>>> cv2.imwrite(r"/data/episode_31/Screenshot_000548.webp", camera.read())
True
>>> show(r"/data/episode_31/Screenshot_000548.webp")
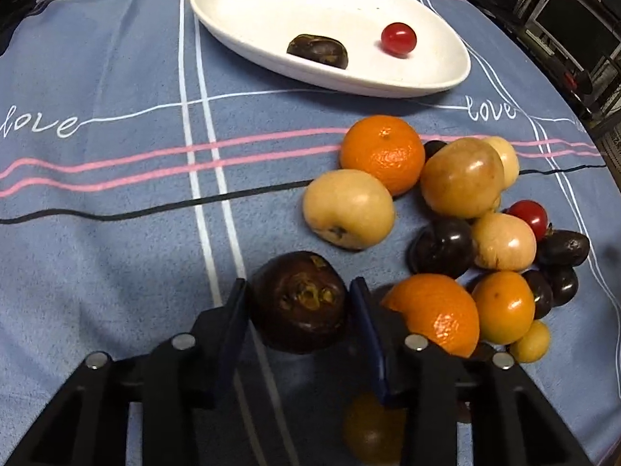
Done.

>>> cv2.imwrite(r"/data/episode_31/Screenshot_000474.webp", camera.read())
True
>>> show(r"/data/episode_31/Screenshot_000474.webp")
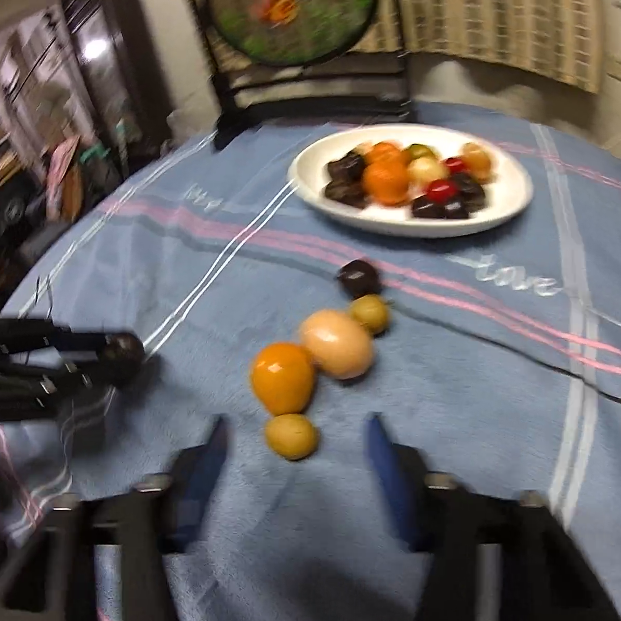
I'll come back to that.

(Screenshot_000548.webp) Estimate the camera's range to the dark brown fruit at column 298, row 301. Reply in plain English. Depth: 4.1 inches.
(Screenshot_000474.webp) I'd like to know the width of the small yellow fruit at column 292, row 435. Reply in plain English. It measures about 1.1 inches.
